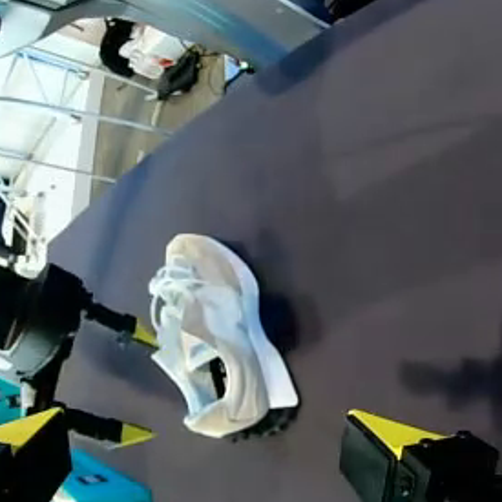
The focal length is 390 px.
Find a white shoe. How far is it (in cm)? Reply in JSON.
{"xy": [216, 353], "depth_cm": 41.0}
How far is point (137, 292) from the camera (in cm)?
71.9
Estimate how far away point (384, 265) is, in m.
0.355
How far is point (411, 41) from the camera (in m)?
0.337
